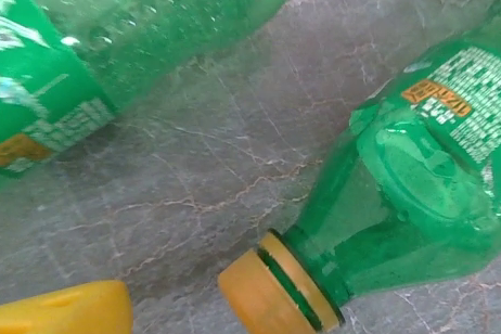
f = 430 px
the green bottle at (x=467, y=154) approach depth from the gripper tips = 22 mm.
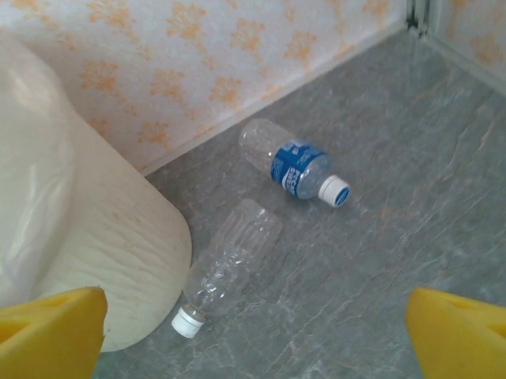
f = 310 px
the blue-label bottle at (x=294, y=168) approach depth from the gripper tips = 260 mm.
